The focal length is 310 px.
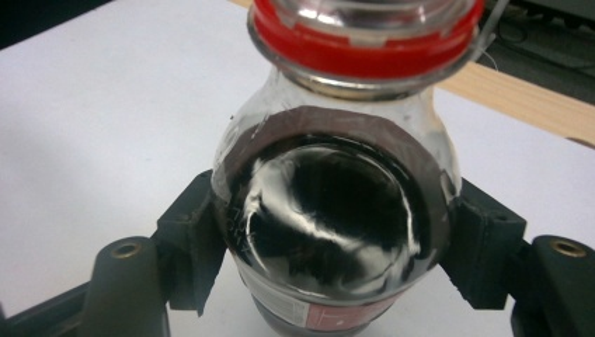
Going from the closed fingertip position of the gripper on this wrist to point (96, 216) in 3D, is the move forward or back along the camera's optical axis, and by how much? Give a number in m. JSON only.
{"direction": "forward", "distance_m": 0.107}

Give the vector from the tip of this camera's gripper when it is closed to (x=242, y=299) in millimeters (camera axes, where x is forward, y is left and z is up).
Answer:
(73, 42, -74)

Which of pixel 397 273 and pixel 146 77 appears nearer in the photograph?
pixel 397 273

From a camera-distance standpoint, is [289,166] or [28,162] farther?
[28,162]

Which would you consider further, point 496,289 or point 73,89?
point 73,89

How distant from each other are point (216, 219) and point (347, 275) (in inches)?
1.45

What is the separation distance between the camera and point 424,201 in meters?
0.069

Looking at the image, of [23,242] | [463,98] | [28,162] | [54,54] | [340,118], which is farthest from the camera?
[54,54]

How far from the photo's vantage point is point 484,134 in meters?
0.270

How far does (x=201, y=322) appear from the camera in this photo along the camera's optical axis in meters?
0.178

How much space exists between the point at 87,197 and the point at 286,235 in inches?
8.81

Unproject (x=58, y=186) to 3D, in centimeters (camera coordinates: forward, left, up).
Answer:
(23.5, 18.6, -1.4)

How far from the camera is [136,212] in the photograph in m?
0.222

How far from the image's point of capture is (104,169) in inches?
9.63

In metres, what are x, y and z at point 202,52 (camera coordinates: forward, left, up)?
(0.343, 0.106, 0.130)

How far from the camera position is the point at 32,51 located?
34.5cm

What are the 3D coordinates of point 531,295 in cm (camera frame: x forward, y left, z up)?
(6.3, -4.9, -2.7)

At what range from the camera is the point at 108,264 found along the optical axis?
0.203ft

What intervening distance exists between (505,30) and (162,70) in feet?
5.723

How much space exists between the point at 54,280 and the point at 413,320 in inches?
8.83

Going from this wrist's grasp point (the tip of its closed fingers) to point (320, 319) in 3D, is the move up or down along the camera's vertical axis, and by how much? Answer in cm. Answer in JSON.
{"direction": "down", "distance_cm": 3.5}

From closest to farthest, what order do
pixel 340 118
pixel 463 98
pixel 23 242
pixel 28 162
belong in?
pixel 340 118, pixel 23 242, pixel 28 162, pixel 463 98

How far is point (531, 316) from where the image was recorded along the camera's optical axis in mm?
63

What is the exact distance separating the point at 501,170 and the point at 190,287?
25.9cm

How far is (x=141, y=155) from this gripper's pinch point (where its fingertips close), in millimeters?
199

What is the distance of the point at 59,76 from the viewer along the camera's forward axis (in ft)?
1.040

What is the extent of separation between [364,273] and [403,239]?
0.012m
